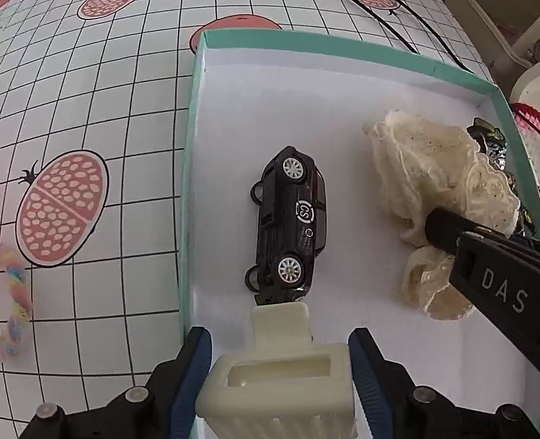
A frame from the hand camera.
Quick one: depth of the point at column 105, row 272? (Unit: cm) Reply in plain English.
Around 14.2 centimeters.
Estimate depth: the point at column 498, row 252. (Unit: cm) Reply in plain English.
7.2 centimeters, roughly.
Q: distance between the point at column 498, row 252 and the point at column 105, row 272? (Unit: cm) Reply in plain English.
Just about 16.5 centimeters.
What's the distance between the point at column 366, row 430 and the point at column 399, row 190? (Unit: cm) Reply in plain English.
Best guess: 12.4 centimeters.
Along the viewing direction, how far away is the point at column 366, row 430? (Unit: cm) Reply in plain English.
It's about 13.0 centimeters away.
